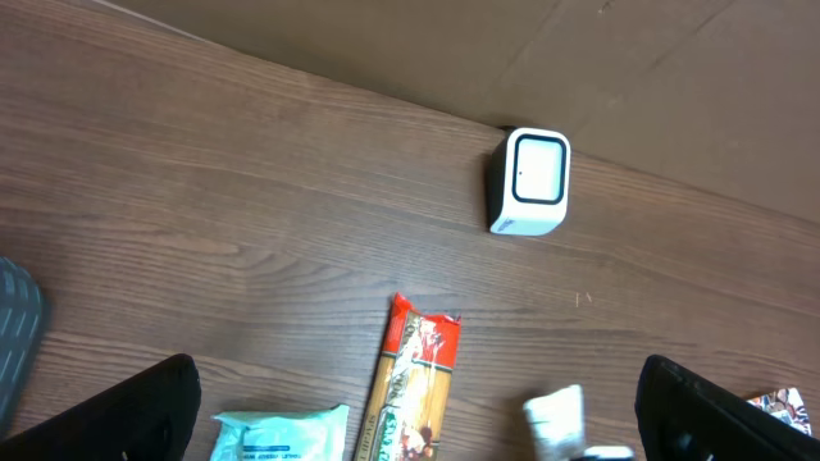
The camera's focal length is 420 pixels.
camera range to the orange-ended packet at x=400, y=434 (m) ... 0.428
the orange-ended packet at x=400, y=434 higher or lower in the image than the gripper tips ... lower
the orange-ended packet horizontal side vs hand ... left
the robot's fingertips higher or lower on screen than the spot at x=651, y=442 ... higher
